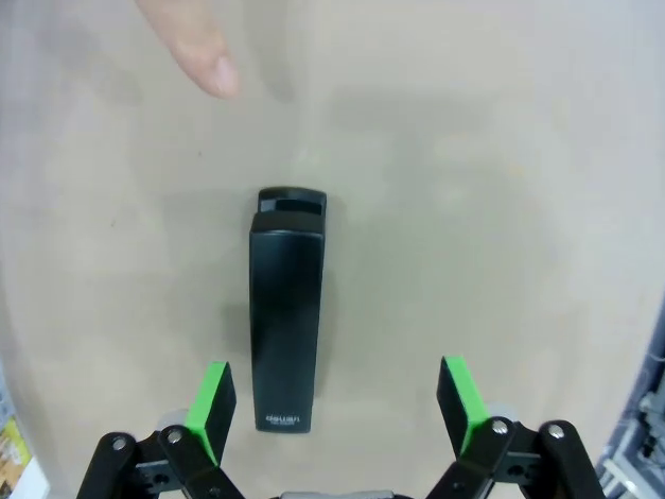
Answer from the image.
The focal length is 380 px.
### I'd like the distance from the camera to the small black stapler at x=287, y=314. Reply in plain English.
14.2 centimetres from the camera.

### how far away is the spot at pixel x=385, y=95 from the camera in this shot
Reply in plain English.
Around 17.5 centimetres.

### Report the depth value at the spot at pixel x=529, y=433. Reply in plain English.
I'd estimate 9.0 centimetres.

